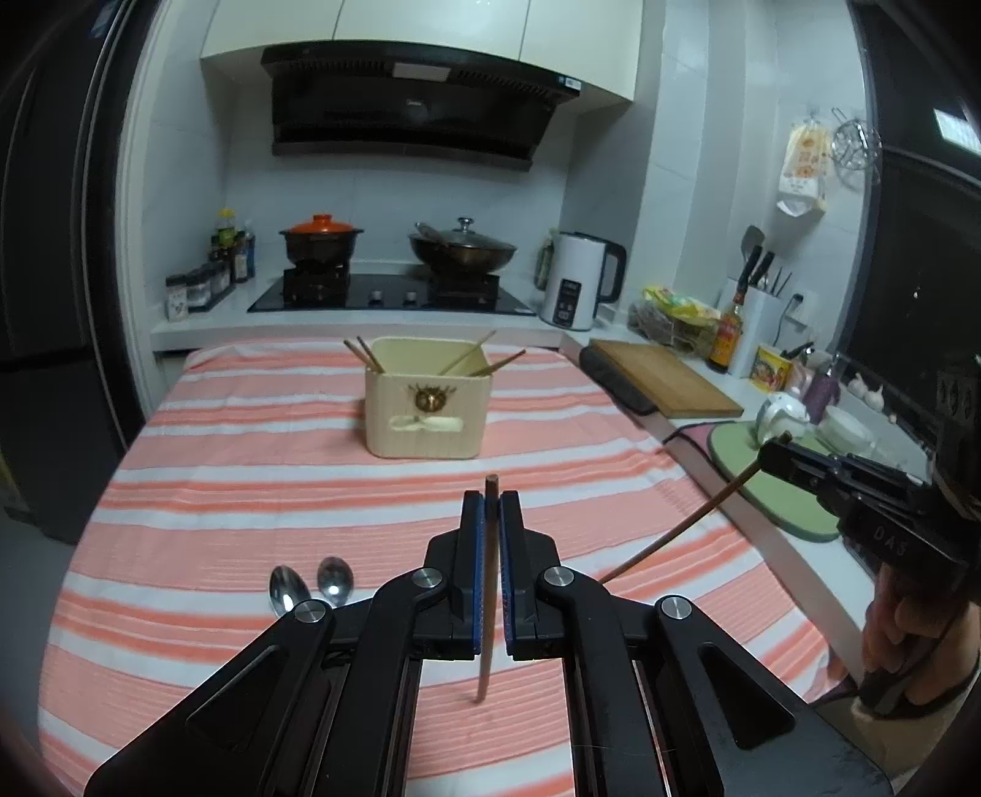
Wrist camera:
Query: In the camera's view, should the gripper head right or left to get from the chopstick near x=751, y=469 to the black stove near x=298, y=289?
Result: left
Query: Suppose the black stove near x=298, y=289 gets towed away from the white kettle near x=574, y=297. Which side of the black stove near x=298, y=289 is at the front, left or right?
Result: left
Query: Suppose one were moved onto the camera's line of sight to the other, both keeping their distances. Which of the white kettle near x=574, y=297 or the chopstick near x=751, y=469 would be blocked?
Result: the white kettle
Query: Viewed upside down, would the chopstick near x=751, y=469 look higher in the photo than the white kettle near x=574, y=297?
Result: yes
